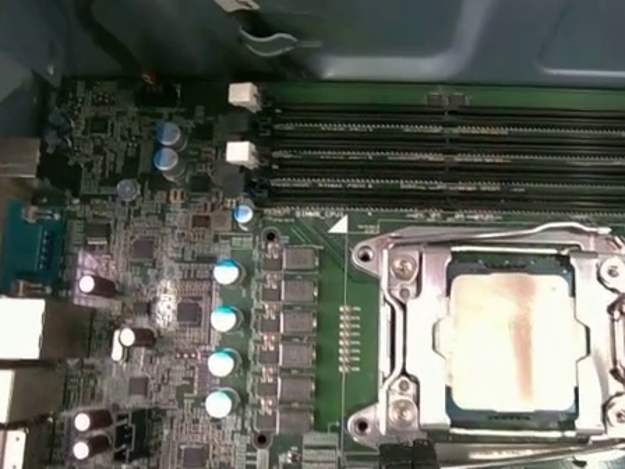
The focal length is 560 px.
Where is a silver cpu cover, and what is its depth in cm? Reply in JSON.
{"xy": [525, 335], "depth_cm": 17.6}
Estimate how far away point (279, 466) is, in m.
0.174
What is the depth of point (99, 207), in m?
0.188
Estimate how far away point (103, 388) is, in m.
0.177
